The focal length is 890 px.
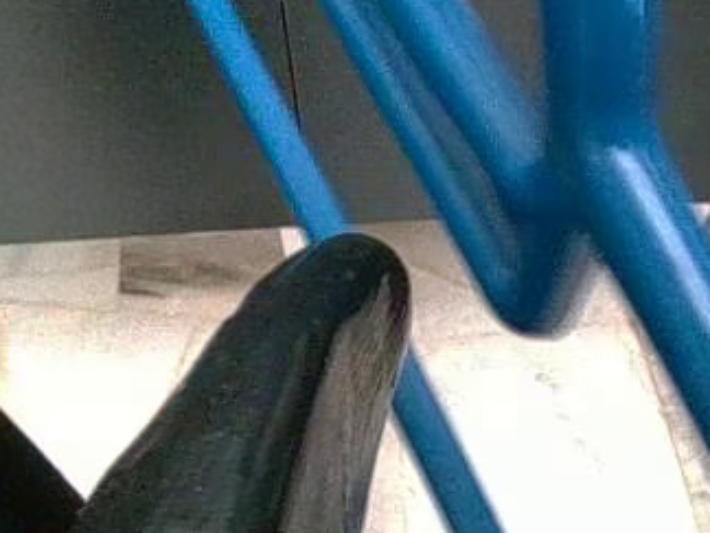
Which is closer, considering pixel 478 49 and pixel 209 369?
pixel 209 369

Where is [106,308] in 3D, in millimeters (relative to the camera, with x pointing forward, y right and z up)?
(997, -264, -47)

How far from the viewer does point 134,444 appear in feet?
0.218

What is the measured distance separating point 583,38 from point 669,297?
23mm

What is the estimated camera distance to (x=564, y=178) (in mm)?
80

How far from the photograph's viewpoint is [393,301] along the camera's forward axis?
0.098 meters

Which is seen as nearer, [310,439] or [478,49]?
[310,439]

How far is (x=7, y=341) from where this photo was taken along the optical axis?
98.4 cm

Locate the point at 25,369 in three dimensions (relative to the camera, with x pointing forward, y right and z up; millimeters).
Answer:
(961, -337, -108)

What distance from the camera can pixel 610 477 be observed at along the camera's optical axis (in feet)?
2.723

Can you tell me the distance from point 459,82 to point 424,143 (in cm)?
1.6

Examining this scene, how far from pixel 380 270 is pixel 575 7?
1.33 inches

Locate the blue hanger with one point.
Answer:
(605, 137)

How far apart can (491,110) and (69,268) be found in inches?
39.17

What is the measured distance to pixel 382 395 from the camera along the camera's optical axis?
0.095m

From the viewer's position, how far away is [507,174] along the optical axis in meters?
0.091

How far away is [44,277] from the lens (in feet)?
3.384
